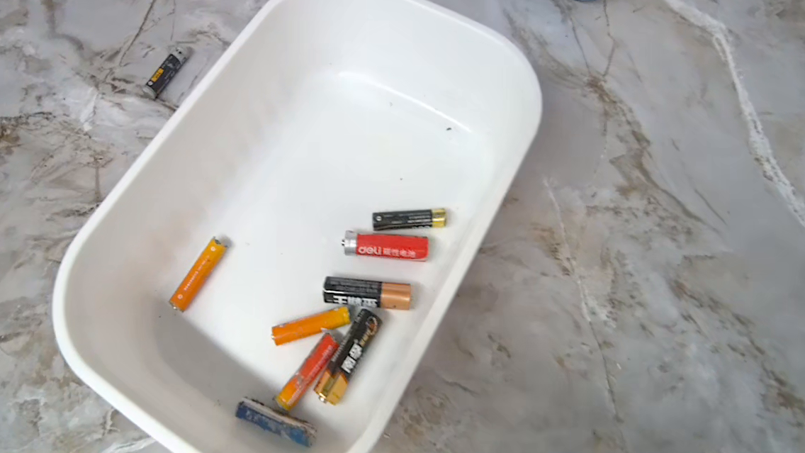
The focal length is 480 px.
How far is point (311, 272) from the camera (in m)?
0.28
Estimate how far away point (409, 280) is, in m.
0.28
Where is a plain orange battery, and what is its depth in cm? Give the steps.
Pixel: (322, 354)
Edges: (283, 406), (335, 336)
Apparent size = √((335 - 283)² + (406 - 336)²) = 87 px
True size ≈ 4.3 cm
Depth = focal length · true size / apparent size = 480 · 4.3 / 87 = 23.7 cm
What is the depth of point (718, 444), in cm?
24.1
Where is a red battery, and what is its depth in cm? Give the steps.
Pixel: (360, 244)
Edges: (343, 242), (428, 248)
Apparent size = √((428 - 343)² + (248 - 242)²) = 85 px
True size ≈ 4.9 cm
Depth = focal length · true size / apparent size = 480 · 4.9 / 85 = 27.7 cm
